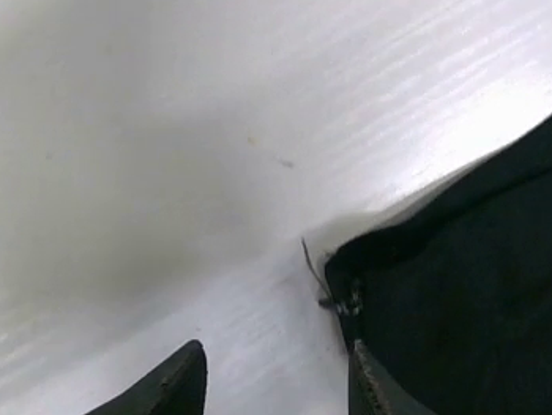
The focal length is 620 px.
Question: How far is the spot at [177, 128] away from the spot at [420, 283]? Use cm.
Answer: about 8.7 cm

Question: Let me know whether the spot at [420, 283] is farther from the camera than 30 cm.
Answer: no

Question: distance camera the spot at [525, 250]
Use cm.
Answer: about 20.4 cm

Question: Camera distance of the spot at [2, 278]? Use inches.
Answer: about 6.1 in

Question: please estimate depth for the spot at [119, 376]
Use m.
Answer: about 0.170 m

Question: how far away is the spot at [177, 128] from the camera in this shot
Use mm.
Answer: about 163 mm

